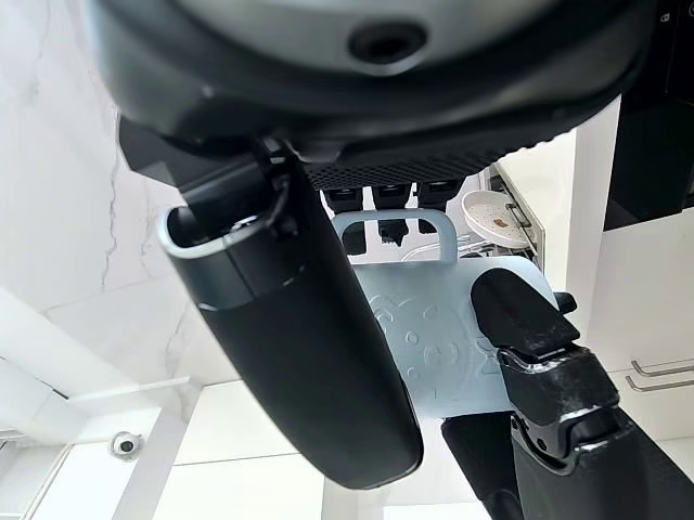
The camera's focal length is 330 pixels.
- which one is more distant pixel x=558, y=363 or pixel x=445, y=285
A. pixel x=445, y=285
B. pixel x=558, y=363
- A
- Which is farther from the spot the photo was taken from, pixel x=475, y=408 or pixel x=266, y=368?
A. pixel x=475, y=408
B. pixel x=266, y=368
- A
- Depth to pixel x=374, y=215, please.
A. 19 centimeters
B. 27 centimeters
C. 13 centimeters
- C
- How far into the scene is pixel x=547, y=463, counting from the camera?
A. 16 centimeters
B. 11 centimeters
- B
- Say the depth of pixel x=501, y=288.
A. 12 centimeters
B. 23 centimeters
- A
